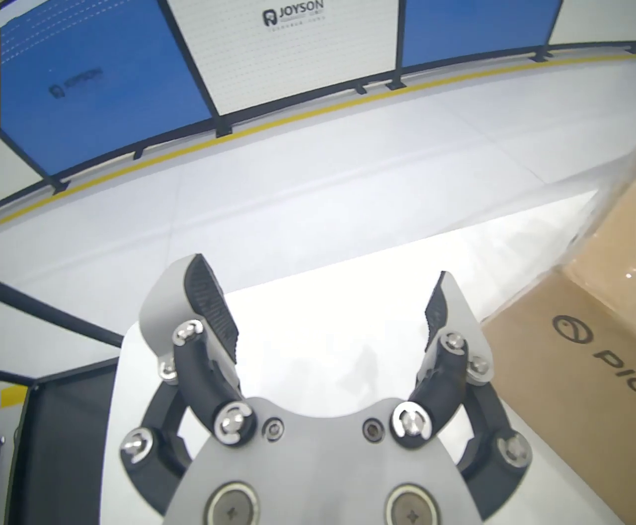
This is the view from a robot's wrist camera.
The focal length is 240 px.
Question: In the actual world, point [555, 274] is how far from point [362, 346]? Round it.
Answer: 0.2 m.

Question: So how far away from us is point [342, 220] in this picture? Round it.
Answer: 1.2 m.

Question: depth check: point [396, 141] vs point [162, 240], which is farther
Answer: Point [396, 141].

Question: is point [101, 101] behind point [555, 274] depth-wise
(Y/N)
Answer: Y.

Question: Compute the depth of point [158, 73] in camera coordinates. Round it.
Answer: 1.5 m.

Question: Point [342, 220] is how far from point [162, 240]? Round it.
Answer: 1.0 m.

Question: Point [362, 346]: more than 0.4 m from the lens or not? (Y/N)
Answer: N.

